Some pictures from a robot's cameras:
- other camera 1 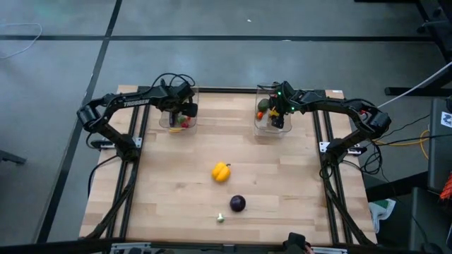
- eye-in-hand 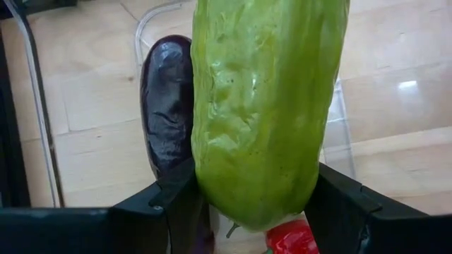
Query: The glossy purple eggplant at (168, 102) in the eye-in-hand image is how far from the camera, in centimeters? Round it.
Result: Somewhere near 14 centimeters.
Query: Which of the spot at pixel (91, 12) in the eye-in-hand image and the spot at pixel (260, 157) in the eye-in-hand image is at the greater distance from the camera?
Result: The spot at pixel (91, 12) in the eye-in-hand image is further away.
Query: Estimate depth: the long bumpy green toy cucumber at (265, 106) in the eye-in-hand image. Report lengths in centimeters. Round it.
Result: It's about 7 centimeters away.
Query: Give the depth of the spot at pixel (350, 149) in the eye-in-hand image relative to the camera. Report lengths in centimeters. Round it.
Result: I'd estimate 17 centimeters.
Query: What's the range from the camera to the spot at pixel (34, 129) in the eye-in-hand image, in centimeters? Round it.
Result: 19 centimeters.
